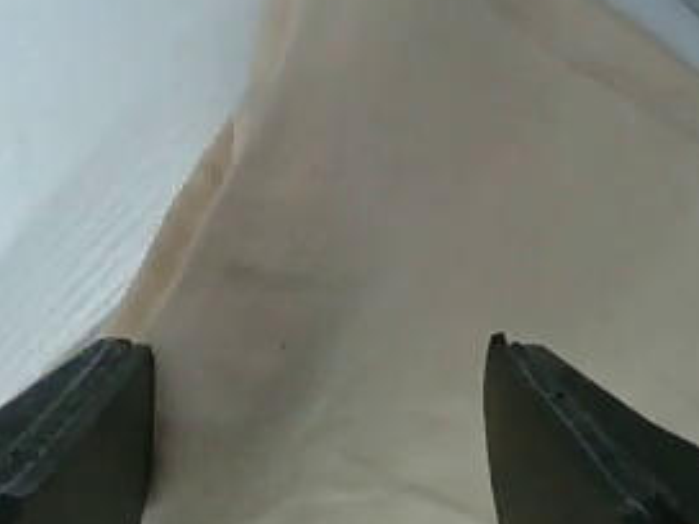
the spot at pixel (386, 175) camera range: 7.4 inches.
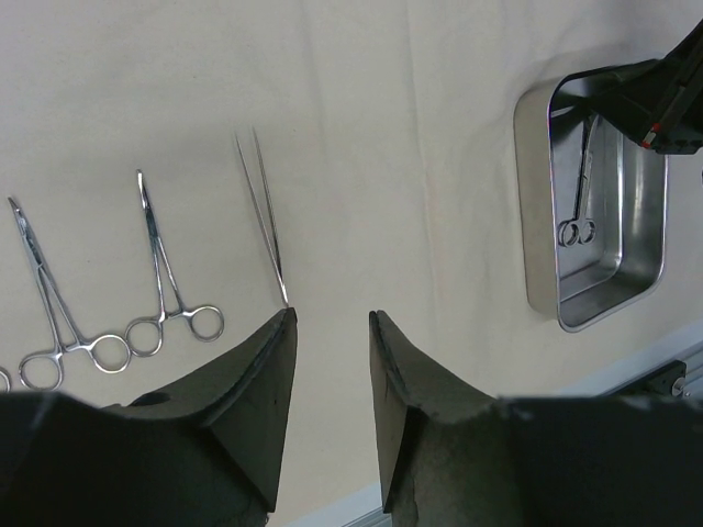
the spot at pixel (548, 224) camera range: 15.2 inches.
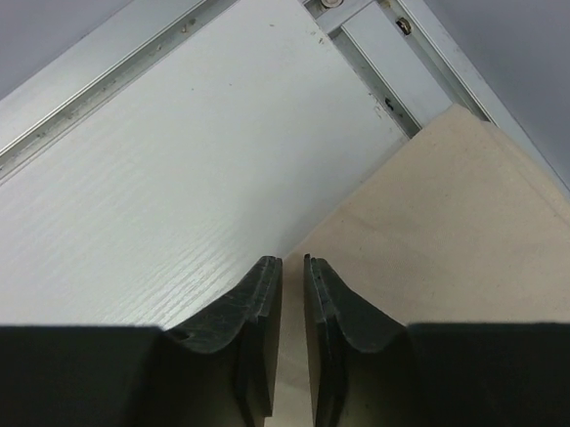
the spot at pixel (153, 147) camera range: 6.5 inches.
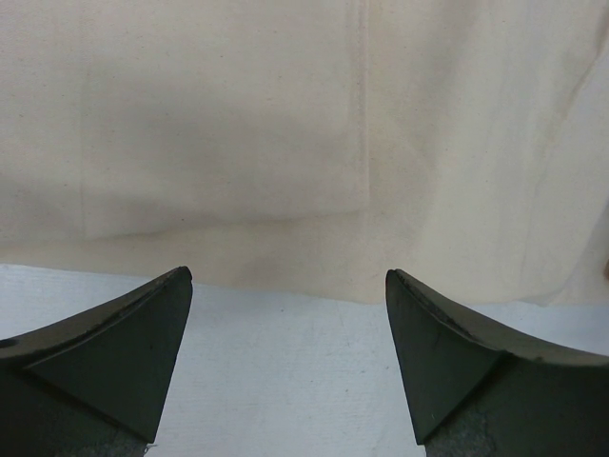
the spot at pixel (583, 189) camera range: 10.9 inches.
